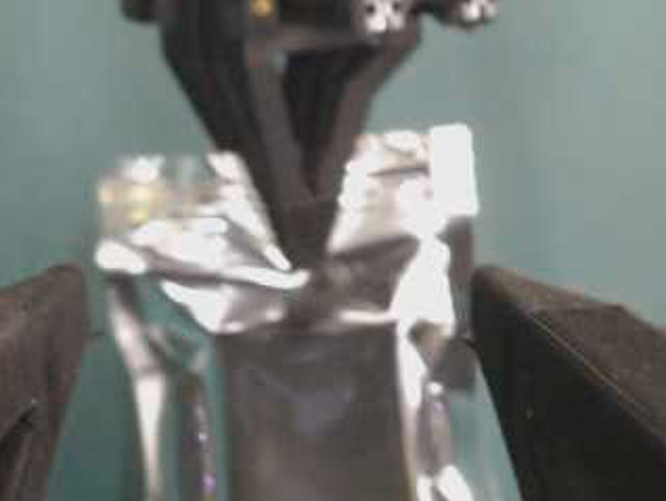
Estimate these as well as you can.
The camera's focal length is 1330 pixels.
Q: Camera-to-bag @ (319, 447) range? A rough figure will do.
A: Roughly 389 mm.
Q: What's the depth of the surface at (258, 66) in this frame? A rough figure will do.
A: Roughly 346 mm.
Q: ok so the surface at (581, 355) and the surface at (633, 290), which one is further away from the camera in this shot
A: The surface at (633, 290).
